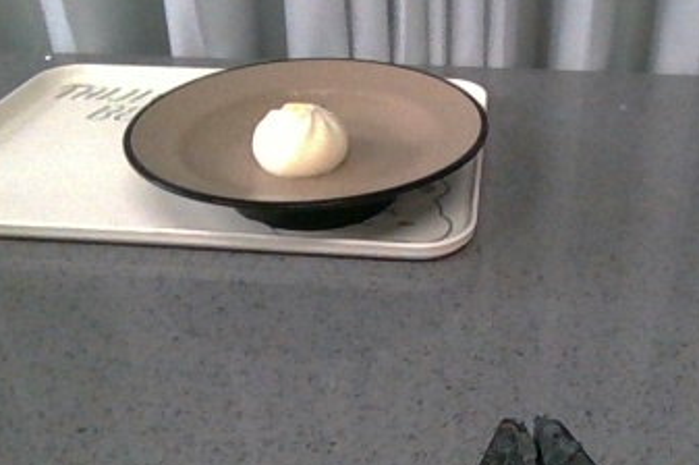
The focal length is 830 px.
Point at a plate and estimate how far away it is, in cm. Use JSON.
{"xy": [413, 125], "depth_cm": 55.3}
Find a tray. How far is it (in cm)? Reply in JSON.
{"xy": [36, 167], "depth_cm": 56.6}
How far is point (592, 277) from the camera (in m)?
0.461
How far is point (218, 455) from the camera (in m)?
0.342
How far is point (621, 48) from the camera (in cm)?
76.5
